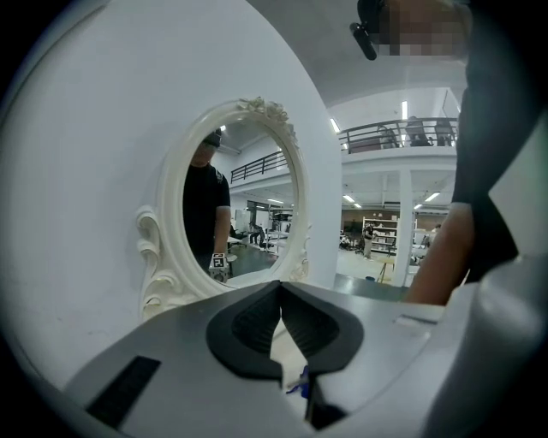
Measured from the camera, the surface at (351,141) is two hundred eighty-one centimetres away.
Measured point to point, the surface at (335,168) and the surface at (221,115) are one hundred one centimetres apart.
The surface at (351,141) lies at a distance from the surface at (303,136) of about three hundred twenty-nine centimetres.
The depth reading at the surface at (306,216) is fifty-nine centimetres.
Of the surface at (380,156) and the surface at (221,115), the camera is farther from the surface at (380,156).
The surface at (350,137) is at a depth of two hundred eighty-one centimetres.
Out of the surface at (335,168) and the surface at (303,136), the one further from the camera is the surface at (335,168).
